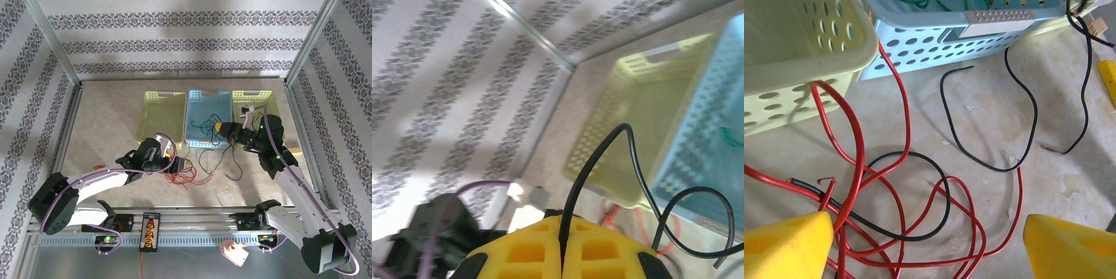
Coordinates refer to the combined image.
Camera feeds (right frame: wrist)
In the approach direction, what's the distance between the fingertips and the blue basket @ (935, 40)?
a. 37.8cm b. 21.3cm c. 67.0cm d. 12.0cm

d

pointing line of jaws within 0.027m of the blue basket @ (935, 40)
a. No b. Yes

a

